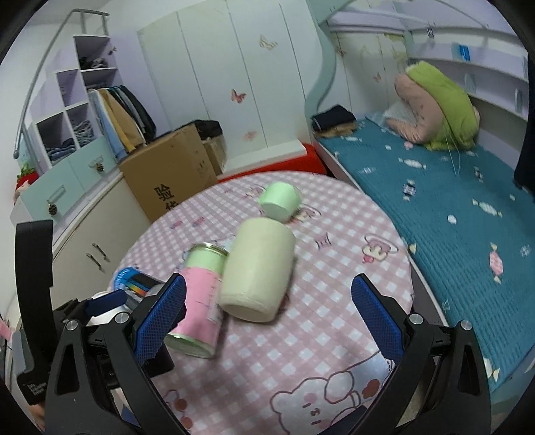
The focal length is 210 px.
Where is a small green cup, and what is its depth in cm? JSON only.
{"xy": [279, 201], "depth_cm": 32.9}
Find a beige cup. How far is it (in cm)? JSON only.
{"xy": [259, 268], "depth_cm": 20.8}
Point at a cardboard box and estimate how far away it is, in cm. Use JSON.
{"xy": [214, 145], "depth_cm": 144.1}
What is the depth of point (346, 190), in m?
0.378
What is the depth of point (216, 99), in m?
1.436
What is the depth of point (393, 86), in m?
1.338
